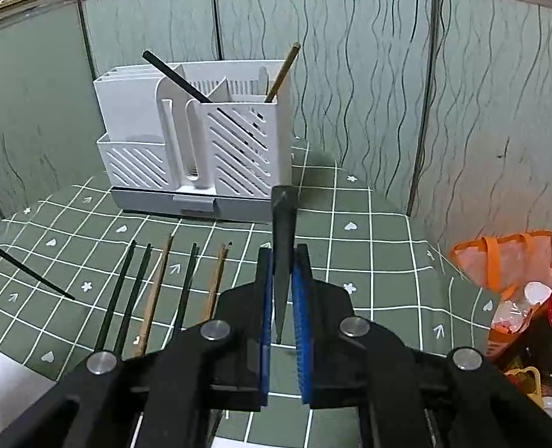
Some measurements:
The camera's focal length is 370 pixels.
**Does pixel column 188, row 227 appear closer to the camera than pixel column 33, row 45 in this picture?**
Yes.

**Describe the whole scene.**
A dark gripper reaches over a table covered with a green checked cloth and has a dark stick between its fingers. More black and brown sticks lie on the cloth, and a white slotted holder at the back has two sticks in it. Behind the table is a pale patterned curtain or panel, and there are some orange items at the right edge.

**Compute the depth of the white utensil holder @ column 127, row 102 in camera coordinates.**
395 mm.

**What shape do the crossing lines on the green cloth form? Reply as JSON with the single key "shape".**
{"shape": "square"}

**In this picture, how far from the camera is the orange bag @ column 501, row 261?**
614 mm.

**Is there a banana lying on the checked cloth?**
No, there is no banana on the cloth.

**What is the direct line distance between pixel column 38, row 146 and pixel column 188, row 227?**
660 mm.

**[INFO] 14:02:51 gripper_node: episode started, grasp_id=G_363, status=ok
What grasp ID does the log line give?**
The grasp ID in the log line is G_363.

